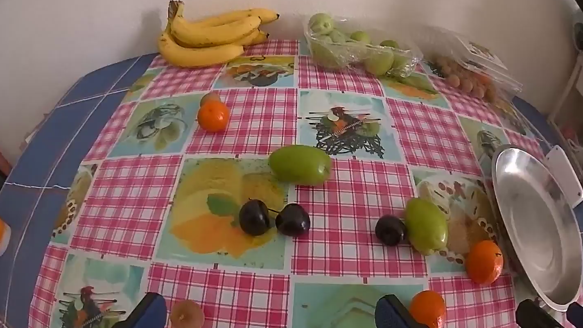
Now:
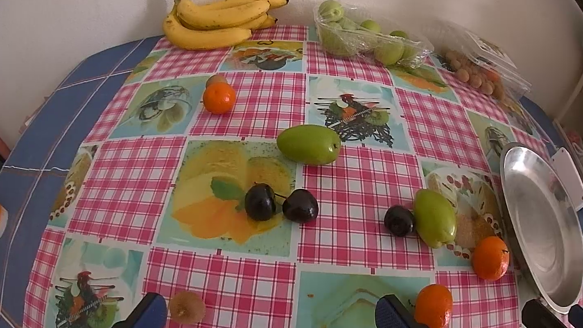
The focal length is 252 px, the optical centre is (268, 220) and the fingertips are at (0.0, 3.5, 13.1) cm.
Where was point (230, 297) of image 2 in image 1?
[227, 309]
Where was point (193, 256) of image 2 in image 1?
[191, 271]
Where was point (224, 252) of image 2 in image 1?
[221, 266]
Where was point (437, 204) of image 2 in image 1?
[428, 212]
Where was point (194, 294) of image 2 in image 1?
[193, 305]
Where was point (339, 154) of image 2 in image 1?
[331, 168]
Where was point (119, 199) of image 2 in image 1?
[120, 217]
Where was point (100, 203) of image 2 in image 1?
[101, 221]
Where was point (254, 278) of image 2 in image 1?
[250, 291]
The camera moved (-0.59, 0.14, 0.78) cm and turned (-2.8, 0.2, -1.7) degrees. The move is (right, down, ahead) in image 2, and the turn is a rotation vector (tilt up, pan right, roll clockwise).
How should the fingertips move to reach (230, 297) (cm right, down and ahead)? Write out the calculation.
Match in image 1: (227, 309)
Lens distortion: small
Without the rotation = (227, 309) rotated by (2.8, -0.2, 1.7) degrees = (224, 294)
Shift in x = 224 − 230 = -6 px, too small to triangulate
Depth by eye ≈ 17.9 cm
Right of the camera ≈ -2.8 cm
Down from the camera ≈ 5.8 cm
From the fingertips = (right, down, depth) − fingertips = (-2.8, 5.8, 17.9) − (0.0, 3.5, 13.1) = (-2.8, 2.3, 4.8) cm
Between the fingers? no
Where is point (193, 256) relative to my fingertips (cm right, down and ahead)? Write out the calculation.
Match in image 1: (191, 271)
Lens distortion: small
Without the rotation = (191, 271) rotated by (2.8, -0.2, 1.7) degrees = (189, 256)
Shift in x = 189 − 193 = -4 px, too small to triangulate
Depth by eye ≈ 19.4 cm
Right of the camera ≈ -6.0 cm
Down from the camera ≈ 2.9 cm
From the fingertips = (right, down, depth) − fingertips = (-6.0, 2.9, 19.4) − (0.0, 3.5, 13.1) = (-6.0, -0.6, 6.3) cm
Between the fingers? no
